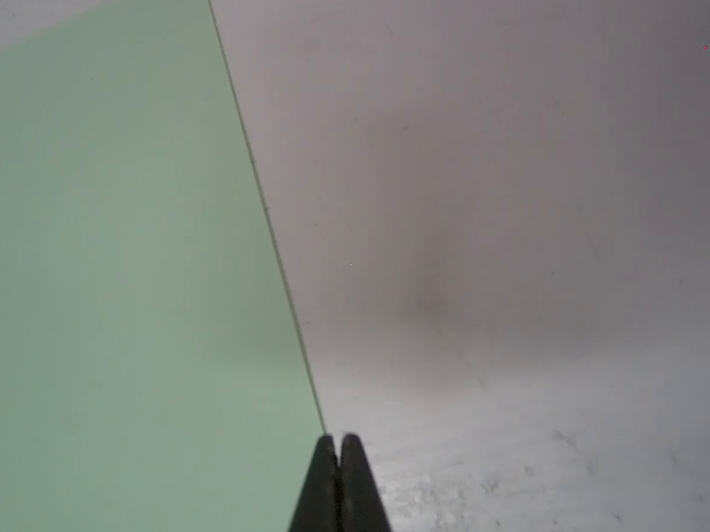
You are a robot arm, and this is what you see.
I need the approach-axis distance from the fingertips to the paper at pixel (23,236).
Roughly 6.9cm
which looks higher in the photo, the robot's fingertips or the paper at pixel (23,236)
The paper at pixel (23,236)
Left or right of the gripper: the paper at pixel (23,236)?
Left
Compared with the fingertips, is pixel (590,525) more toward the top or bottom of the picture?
Bottom
